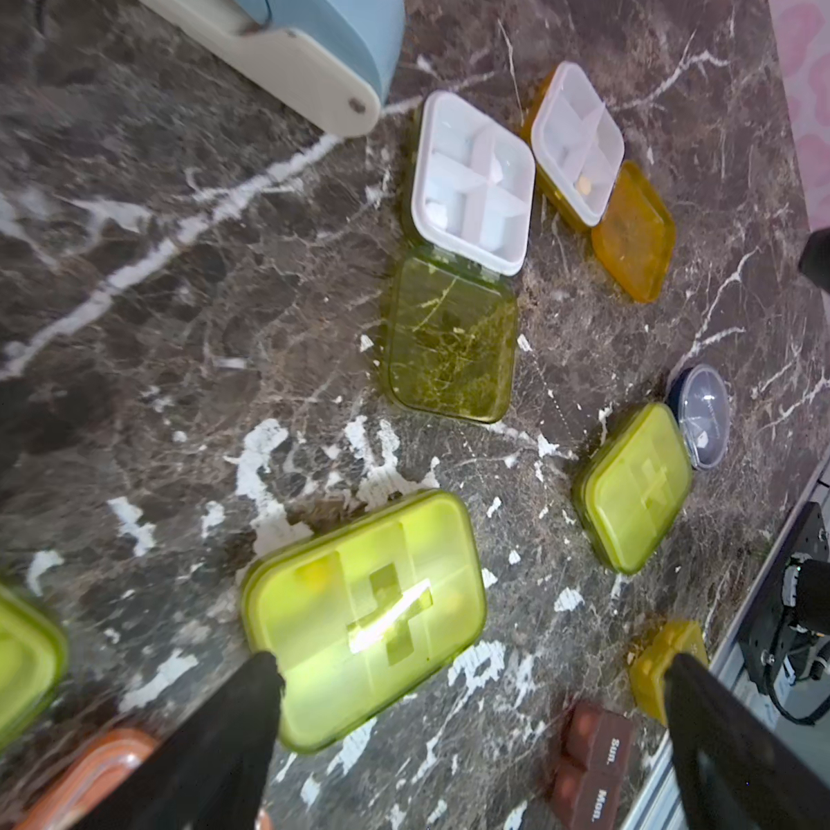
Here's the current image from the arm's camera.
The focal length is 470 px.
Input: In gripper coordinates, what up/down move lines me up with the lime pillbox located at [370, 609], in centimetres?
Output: down: 5.8 cm
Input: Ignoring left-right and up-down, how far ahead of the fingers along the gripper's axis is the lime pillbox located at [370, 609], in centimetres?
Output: 6.7 cm
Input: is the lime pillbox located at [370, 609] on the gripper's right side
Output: no
